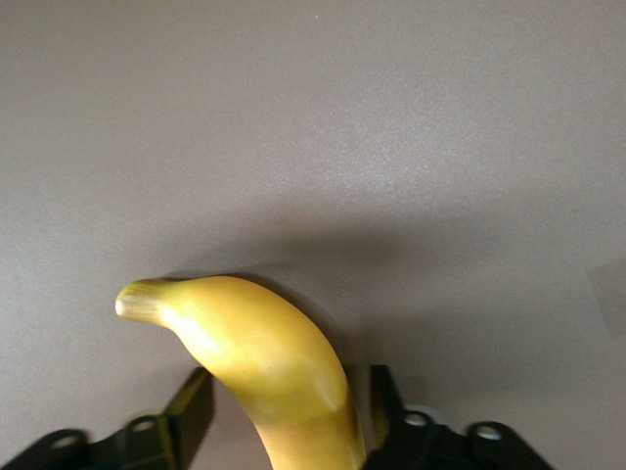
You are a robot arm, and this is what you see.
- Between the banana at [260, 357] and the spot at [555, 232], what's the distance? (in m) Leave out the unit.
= 0.120
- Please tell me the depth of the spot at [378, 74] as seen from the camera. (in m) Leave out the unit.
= 0.146
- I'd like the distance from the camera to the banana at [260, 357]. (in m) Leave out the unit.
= 0.129
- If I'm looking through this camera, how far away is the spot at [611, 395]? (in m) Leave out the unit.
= 0.149
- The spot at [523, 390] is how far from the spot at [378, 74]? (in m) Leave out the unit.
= 0.138
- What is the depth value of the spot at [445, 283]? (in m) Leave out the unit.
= 0.151
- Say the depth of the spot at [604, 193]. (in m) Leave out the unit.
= 0.142
